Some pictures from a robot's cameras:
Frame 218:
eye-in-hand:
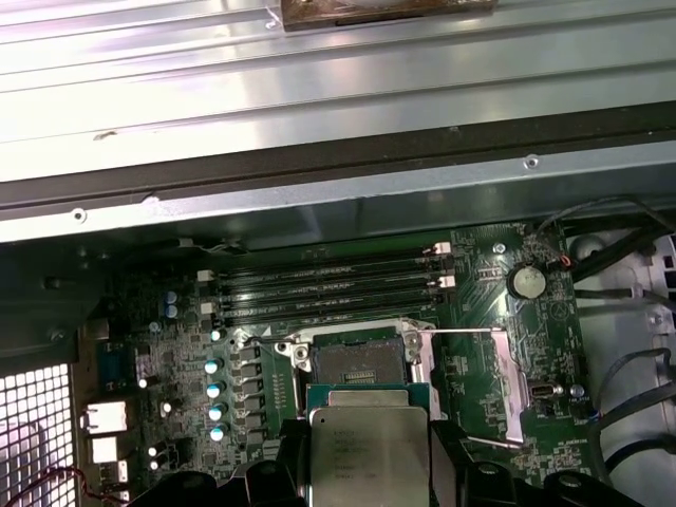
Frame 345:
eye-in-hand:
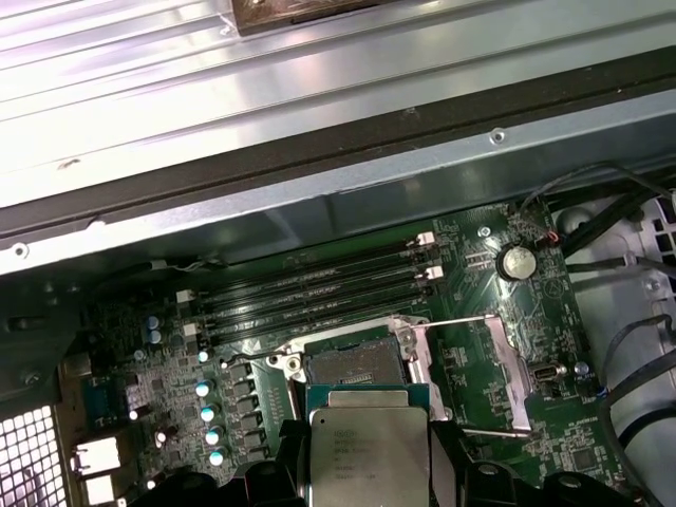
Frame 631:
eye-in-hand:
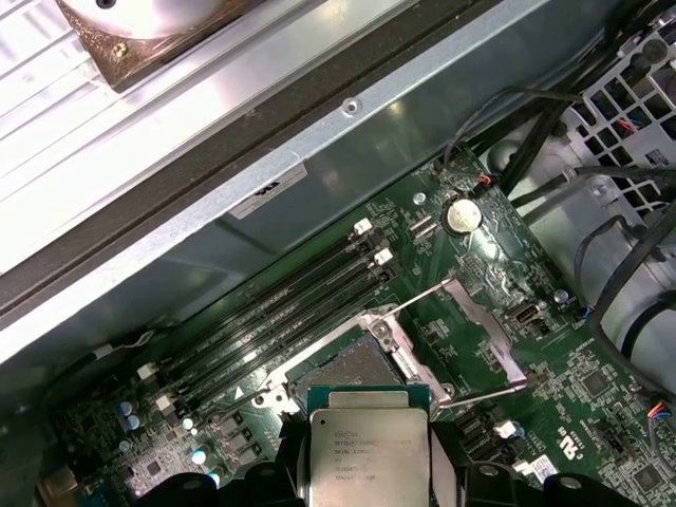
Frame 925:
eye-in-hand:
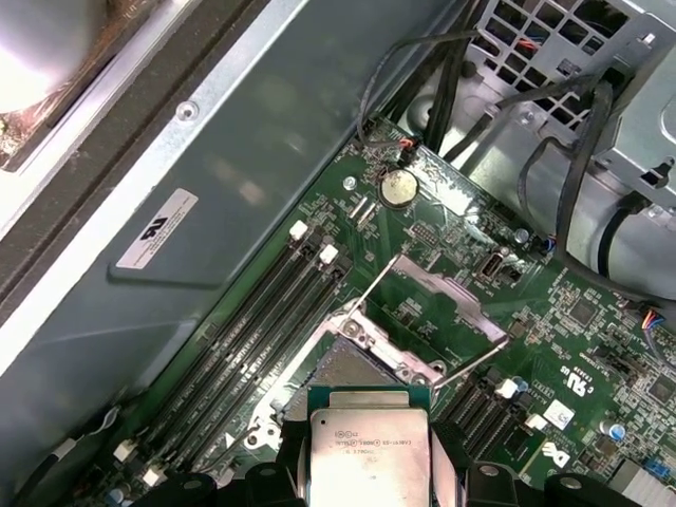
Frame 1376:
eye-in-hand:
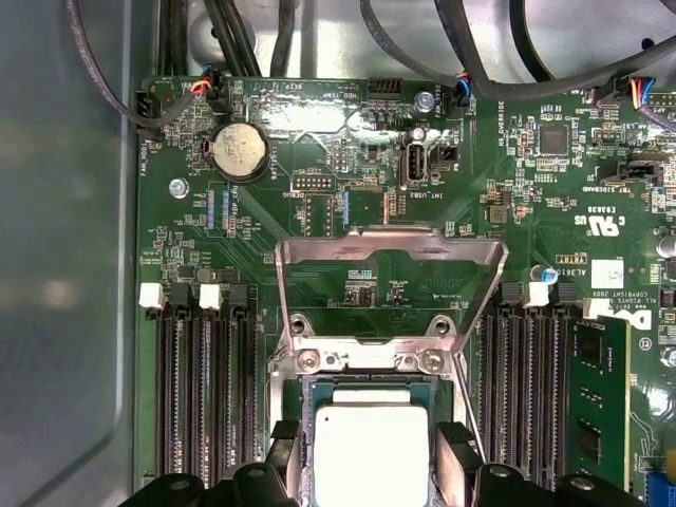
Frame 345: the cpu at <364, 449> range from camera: 142 mm
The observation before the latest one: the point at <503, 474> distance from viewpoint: 101 mm
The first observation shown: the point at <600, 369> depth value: 274 mm
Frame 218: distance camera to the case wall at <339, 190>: 125 mm
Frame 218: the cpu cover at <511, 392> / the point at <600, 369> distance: 70 mm
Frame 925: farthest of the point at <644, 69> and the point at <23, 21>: The point at <23, 21>
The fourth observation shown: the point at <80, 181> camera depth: 89 mm
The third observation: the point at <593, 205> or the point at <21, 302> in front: The point at <21, 302>
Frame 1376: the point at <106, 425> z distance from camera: 145 mm
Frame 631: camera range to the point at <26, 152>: 286 mm
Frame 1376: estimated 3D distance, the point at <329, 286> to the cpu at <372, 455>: 63 mm
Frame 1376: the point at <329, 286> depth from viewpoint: 162 mm
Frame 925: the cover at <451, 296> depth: 232 mm
